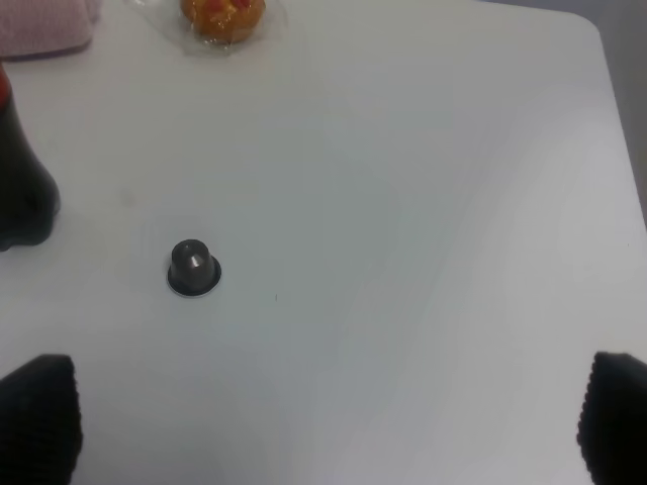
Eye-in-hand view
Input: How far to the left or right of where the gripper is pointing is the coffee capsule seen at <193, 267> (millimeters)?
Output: For the coffee capsule seen at <193, 267>: 79 mm to the left.
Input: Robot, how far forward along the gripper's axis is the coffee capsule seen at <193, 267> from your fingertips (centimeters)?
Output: Around 26.1 cm forward.
